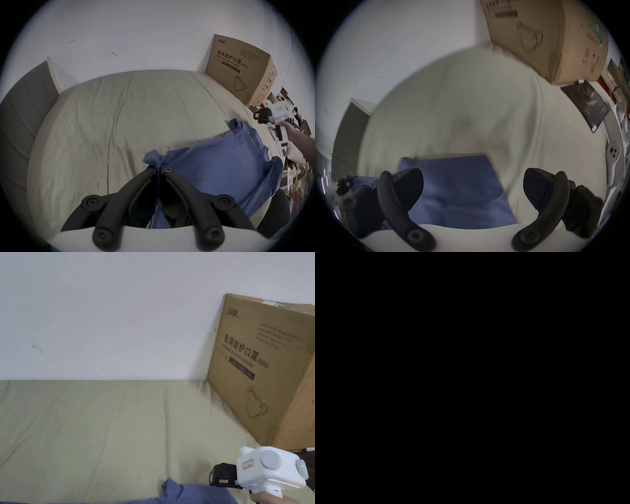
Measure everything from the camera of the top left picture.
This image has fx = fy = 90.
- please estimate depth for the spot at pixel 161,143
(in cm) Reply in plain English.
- The camera sees the spot at pixel 161,143 at a depth of 26.8 cm.
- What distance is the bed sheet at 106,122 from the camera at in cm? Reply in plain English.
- The depth of the bed sheet at 106,122 is 30.2 cm.
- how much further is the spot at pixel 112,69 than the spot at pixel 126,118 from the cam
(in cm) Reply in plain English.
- Relative to the camera, the spot at pixel 112,69 is deeper than the spot at pixel 126,118 by 29.5 cm.
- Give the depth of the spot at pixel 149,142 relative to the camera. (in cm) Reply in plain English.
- The spot at pixel 149,142 is at a depth of 26.7 cm.
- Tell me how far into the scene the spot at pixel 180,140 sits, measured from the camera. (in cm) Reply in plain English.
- The scene depth at the spot at pixel 180,140 is 27.6 cm.
